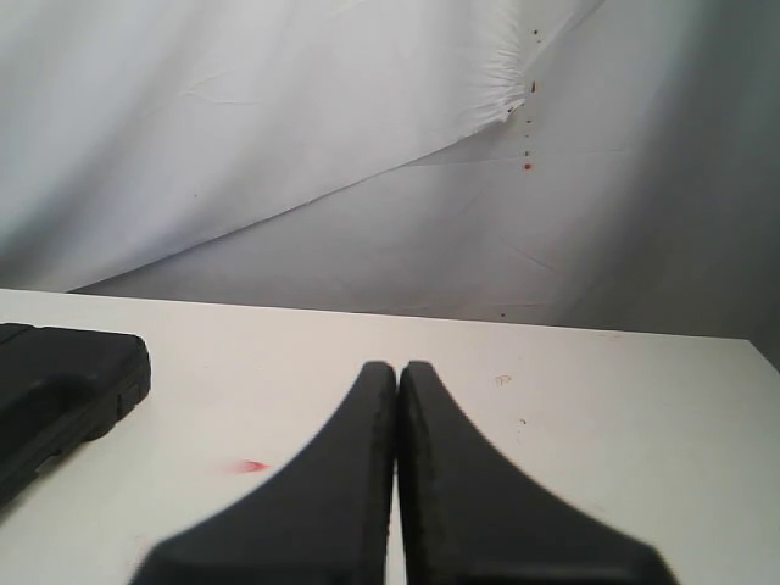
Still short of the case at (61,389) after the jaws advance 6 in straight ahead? yes
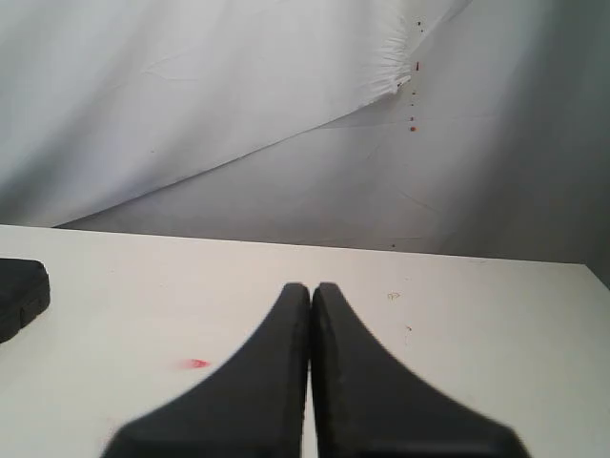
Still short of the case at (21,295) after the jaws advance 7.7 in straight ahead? yes
